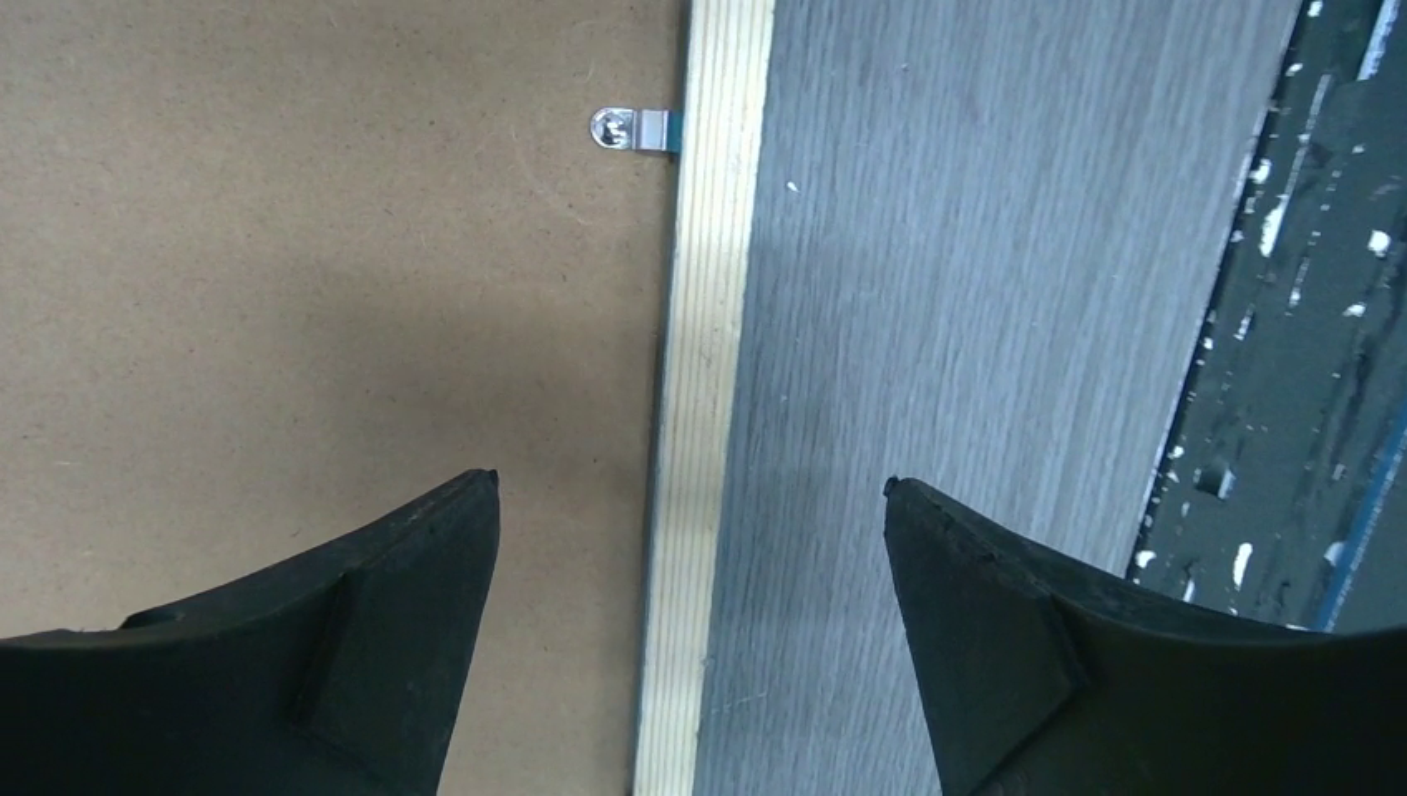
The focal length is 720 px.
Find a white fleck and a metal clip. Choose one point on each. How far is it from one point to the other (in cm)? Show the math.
White fleck: pixel (1243, 551), depth: about 19.6 cm
Metal clip: pixel (628, 128), depth: about 14.3 cm
Offset across the image: about 19.1 cm
Depth offset = 19.6 - 14.3 = 5.3 cm
Distance = sqrt(offset across the image^2 + depth offset^2) = sqrt(19.1^2 + 5.3^2) = 19.8 cm
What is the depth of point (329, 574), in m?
0.09
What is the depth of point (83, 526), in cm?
15.7
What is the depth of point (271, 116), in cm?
13.7
